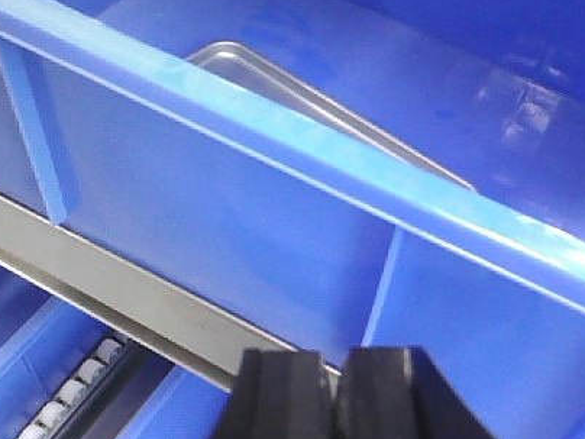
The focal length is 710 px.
Please verify whether the lens is less than 300 millimeters from the silver tray @ (x=349, y=120). Reply YES or NO.
NO
From the camera's point of view, is pixel (x=81, y=291) or pixel (x=100, y=151) farther away?
pixel (x=81, y=291)
I'd like to know how much farther pixel (x=432, y=18) is than pixel (x=158, y=99) from where the camera is. (Unit: mm)
~327 millimeters
please estimate depth for pixel (x=459, y=309)
(Unit: mm)
~283 millimeters
In terms of distance from the camera, by what margin does pixel (x=523, y=52) exceed pixel (x=246, y=196) in mm?
~251 millimeters
Pixel (x=100, y=151) to the silver tray @ (x=349, y=120), how far in mm?
~230 millimeters
